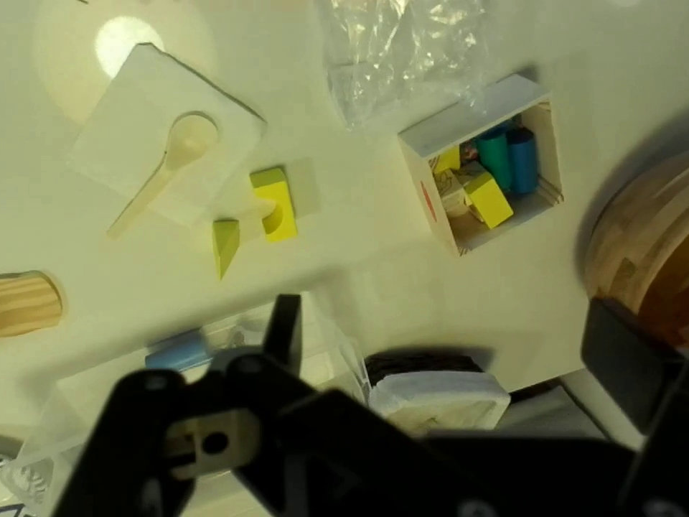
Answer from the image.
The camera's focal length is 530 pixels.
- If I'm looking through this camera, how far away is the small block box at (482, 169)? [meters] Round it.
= 0.54
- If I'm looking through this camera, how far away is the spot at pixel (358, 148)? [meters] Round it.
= 0.51
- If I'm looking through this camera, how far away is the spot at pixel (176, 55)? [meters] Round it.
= 0.42
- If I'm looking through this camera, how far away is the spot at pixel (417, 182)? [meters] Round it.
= 0.53
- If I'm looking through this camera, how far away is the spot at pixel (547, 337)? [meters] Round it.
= 0.77
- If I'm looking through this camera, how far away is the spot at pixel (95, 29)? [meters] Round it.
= 0.39
